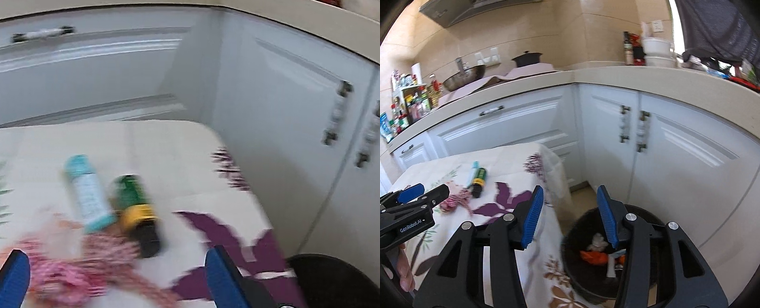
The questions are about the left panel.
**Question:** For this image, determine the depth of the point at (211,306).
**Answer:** 17.6 centimetres

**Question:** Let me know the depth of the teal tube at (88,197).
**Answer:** 23.1 centimetres

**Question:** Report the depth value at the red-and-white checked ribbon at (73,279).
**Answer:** 14.5 centimetres

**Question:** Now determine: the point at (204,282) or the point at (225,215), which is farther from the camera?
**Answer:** the point at (225,215)

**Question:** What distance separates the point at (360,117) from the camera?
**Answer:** 44.8 centimetres

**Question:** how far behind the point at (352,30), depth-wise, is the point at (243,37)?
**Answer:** 25.3 centimetres

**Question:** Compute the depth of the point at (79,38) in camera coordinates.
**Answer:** 53.2 centimetres

